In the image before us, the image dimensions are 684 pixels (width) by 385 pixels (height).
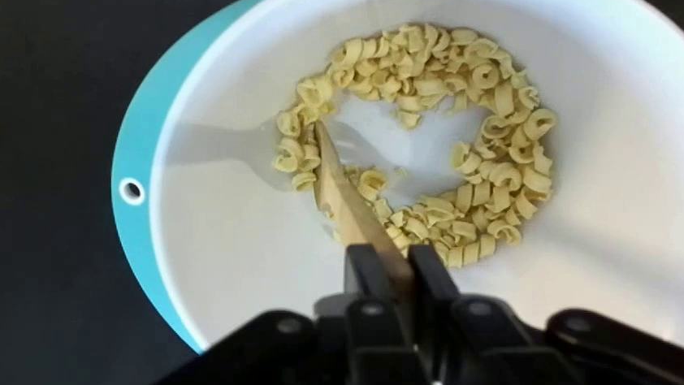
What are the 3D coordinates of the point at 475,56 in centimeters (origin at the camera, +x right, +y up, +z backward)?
(8.1, 8.3, -38.4)

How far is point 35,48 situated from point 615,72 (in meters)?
0.39

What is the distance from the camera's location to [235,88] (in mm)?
331

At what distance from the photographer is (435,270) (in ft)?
0.50

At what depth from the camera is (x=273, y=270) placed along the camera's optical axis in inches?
15.88

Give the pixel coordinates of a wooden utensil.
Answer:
(352, 212)

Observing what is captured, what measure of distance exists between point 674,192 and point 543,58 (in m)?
0.10

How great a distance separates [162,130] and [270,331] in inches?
7.86

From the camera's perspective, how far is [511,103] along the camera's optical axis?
0.39 m

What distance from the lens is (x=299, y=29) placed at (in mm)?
325

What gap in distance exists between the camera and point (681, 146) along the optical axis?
0.31 metres

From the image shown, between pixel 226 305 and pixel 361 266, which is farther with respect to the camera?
pixel 226 305

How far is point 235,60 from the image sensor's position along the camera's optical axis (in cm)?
30.1

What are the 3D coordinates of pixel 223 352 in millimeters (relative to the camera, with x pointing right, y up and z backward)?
(-22, -30, -109)

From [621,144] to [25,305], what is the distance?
0.51 metres

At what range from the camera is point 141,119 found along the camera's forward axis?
0.30 m

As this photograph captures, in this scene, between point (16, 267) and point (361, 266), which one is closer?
point (361, 266)

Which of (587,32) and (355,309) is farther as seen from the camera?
(587,32)
